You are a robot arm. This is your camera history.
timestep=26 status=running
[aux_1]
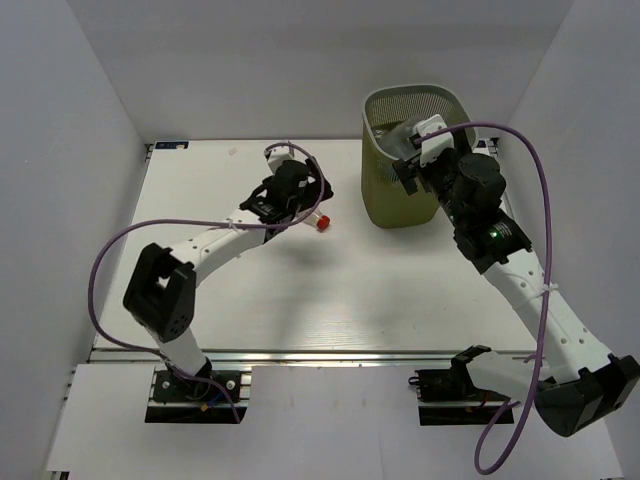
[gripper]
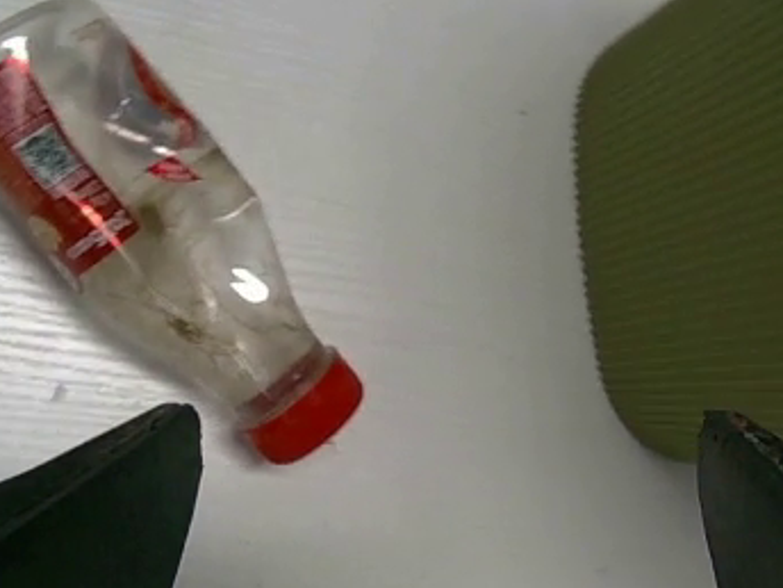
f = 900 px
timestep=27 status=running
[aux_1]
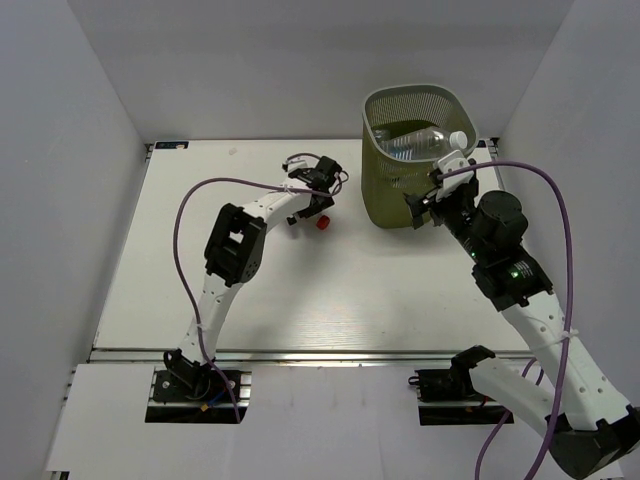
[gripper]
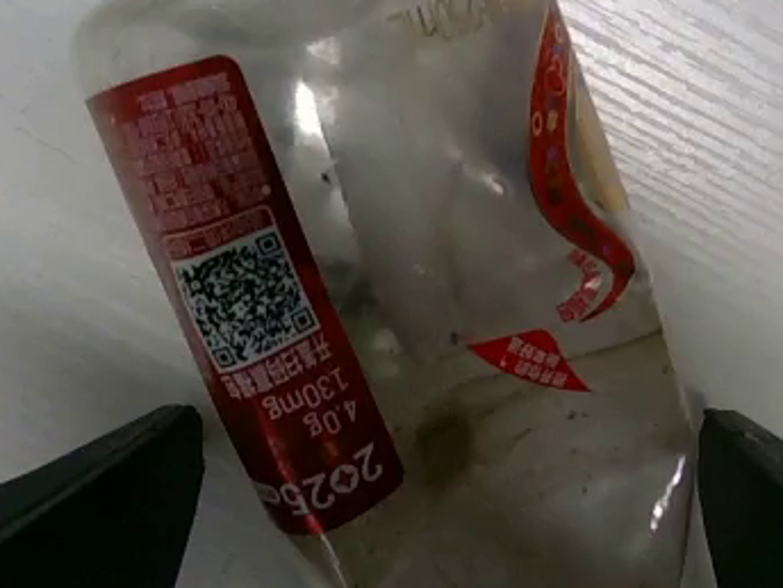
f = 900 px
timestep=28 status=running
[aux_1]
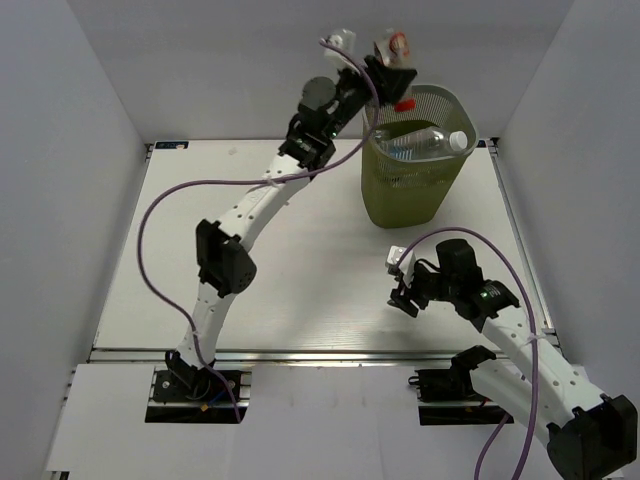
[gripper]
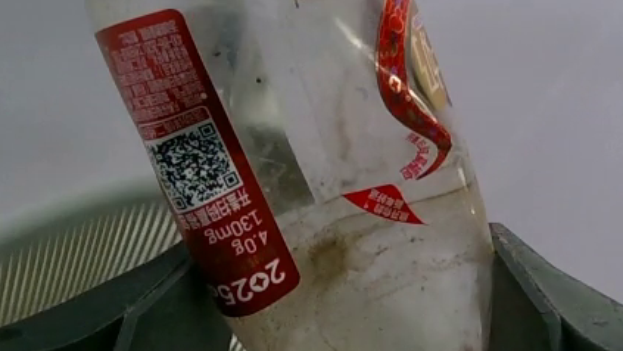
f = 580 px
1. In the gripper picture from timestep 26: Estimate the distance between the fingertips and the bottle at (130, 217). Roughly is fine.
14 centimetres
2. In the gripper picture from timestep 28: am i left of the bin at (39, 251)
no
